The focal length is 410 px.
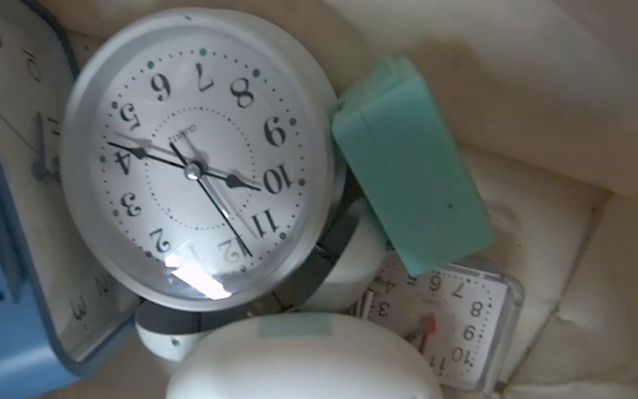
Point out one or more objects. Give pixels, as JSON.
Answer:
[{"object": "clear-cased clock", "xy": [456, 330]}]

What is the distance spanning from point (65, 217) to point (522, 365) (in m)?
0.220

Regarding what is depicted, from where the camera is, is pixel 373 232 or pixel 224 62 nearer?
pixel 224 62

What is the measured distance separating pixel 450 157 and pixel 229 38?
0.274ft

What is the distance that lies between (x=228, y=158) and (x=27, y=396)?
0.108 metres

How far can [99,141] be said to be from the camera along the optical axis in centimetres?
14.7

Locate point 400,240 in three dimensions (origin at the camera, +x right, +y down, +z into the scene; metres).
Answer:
(0.027, 0.014, 0.153)

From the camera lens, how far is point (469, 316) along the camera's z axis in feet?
0.633

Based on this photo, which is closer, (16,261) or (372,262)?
(16,261)

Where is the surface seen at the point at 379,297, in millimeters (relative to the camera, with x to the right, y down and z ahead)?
(26, 42, 191)

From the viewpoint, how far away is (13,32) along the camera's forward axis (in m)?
0.145

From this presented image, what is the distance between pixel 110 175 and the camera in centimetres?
15.0

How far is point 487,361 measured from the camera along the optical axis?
0.636 feet

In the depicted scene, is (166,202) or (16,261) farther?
(166,202)

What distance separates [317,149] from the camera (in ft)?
0.500

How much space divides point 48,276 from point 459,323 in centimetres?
17.1

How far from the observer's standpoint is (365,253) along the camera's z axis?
0.166 m

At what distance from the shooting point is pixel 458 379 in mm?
194
